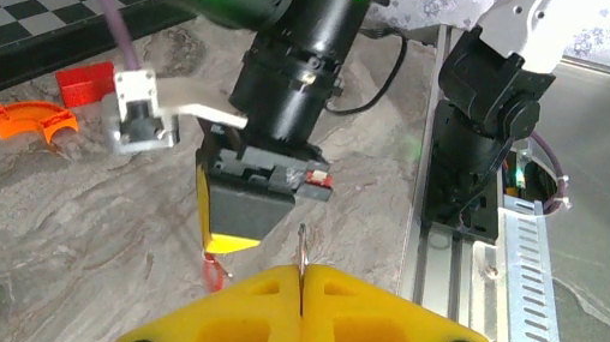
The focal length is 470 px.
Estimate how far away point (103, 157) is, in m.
0.46
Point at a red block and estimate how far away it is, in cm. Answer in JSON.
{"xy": [83, 85], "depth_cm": 49.5}
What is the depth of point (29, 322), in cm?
33.2
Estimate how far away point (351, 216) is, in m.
0.44
